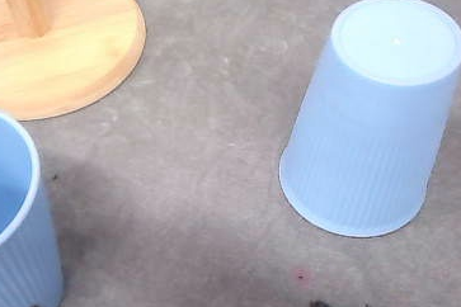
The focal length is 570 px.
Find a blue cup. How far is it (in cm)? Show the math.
Location: (357, 163)
Opposite edges: (305, 96), (441, 134)
Size in pixels = sqrt((441 - 305)^2 + (134 - 96)^2) = 141 px
Real size ≈ 6.6 cm
Depth = focal length * real size / size in pixels = 570 * 6.6 / 141 = 26.7 cm
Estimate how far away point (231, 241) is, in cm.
32.2
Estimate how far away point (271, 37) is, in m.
0.411
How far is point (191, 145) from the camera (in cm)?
36.2
